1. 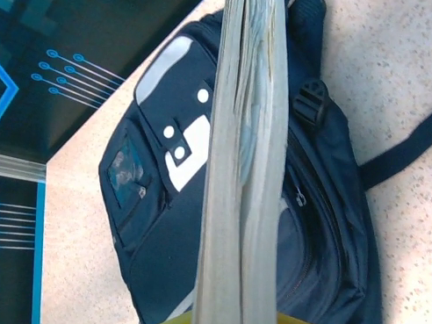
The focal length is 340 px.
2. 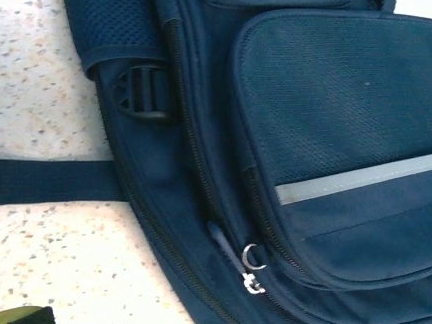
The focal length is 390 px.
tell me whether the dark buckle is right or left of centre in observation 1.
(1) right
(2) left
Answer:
(1) right
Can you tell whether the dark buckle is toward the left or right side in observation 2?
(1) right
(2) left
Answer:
(2) left
